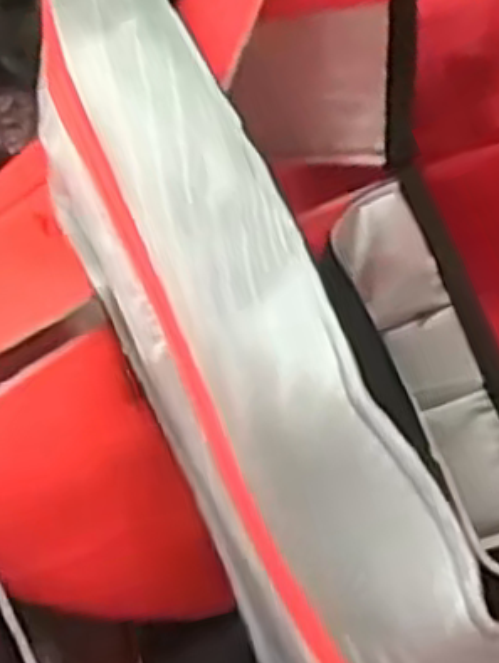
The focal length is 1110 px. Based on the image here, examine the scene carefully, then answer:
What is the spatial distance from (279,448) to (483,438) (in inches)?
4.36

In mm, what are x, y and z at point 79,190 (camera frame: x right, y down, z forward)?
(-57, -47, 370)

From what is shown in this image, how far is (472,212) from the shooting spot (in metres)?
0.459

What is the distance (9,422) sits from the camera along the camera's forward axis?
369 mm

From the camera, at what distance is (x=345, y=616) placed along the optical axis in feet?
1.058

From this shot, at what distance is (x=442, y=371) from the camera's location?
411 mm

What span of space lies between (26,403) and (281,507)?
96 mm

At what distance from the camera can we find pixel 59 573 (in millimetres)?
394

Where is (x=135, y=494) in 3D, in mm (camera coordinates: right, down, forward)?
(-39, 55, 401)

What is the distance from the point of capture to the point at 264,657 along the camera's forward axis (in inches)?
15.46

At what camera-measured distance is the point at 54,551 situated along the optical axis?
389 mm

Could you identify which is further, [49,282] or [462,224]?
[462,224]

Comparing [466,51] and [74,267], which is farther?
[466,51]

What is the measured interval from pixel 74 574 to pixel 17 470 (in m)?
0.046

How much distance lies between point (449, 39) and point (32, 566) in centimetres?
28.2

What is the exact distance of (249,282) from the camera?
12.98 inches

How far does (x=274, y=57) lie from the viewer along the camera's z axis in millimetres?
413

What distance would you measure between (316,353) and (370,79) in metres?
0.140

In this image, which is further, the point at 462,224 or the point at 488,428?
the point at 462,224

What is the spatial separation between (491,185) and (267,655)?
7.99 inches

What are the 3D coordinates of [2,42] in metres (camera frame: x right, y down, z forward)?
(-0.278, -0.324, 1.228)
